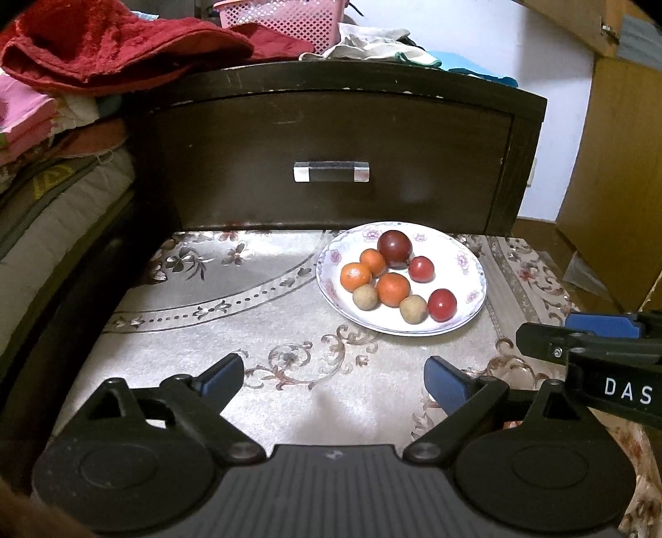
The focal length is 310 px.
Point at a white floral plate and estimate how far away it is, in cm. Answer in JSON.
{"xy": [455, 248], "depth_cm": 34.9}
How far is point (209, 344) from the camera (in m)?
0.282
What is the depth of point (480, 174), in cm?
35.4
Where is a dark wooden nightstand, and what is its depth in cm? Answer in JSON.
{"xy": [331, 157], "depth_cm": 35.1}
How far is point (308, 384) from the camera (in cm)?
25.5
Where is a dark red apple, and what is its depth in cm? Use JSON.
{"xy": [394, 248], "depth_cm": 33.7}
